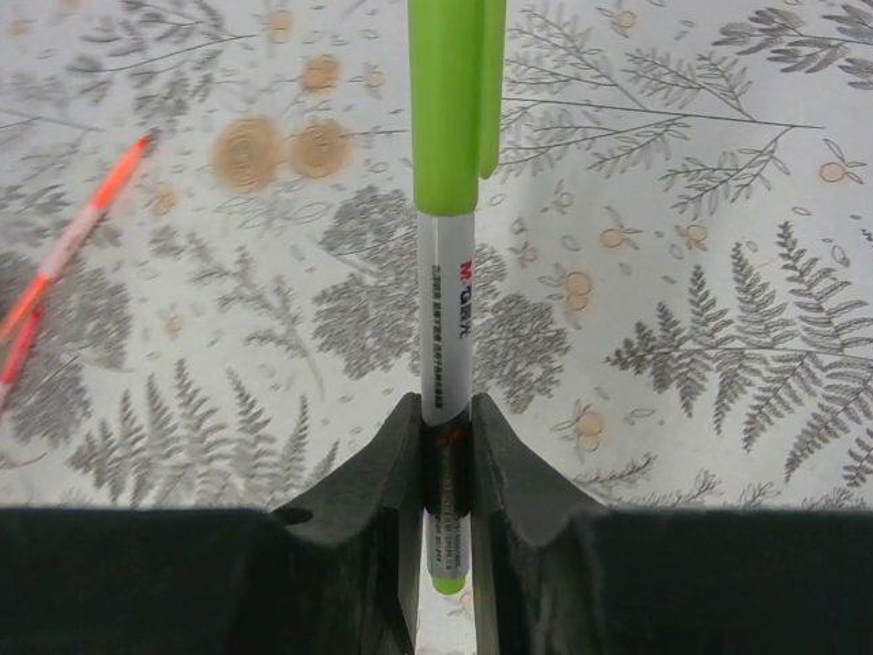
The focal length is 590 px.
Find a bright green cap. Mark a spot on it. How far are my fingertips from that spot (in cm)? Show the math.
Where the fingertips would meet: at (447, 407), depth ≈ 14.9 cm
Bright green cap: at (454, 26), depth ≈ 8.1 cm
Ahead = object depth - fingertip depth = 8.1 - 14.9 = -6.8 cm
Right of the fingertips ≈ 0.1 cm
Down from the fingertips ≈ -6.1 cm
Distance = sqrt(ahead^2 + right^2 + down^2) = sqrt((-6.8)^2 + 0.1^2 + (-6.1)^2) = 9.1 cm
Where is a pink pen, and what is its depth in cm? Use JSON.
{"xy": [0, 388], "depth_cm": 31.9}
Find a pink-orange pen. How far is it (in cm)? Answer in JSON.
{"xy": [93, 212], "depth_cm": 31.2}
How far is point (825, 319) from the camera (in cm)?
23.0
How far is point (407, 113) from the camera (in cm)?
27.8
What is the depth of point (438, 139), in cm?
9.0
